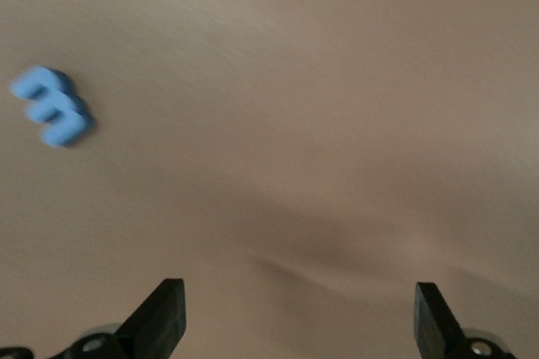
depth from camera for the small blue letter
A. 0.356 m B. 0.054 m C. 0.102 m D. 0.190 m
D
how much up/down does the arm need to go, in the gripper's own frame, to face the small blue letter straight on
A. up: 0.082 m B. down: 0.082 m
A
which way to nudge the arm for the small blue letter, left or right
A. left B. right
A
